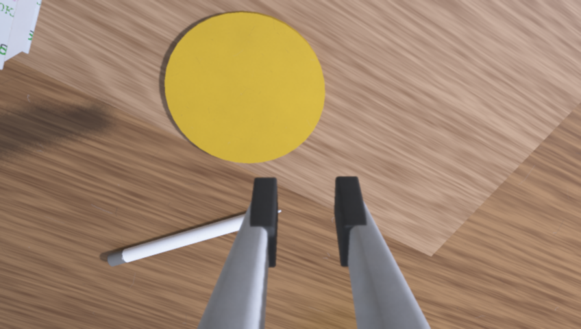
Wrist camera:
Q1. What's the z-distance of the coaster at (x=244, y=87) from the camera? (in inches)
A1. I'd estimate 9.7 inches.

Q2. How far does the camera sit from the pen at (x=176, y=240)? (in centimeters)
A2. The camera is 29.6 centimeters from the pen at (x=176, y=240).

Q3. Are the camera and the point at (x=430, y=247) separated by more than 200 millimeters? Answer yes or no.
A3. yes

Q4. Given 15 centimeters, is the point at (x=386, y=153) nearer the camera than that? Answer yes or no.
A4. no

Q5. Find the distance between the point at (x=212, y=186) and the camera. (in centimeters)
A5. Roughly 28.4 centimeters from the viewpoint.

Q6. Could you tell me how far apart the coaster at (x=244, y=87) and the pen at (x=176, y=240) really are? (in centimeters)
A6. ~11.7 centimeters

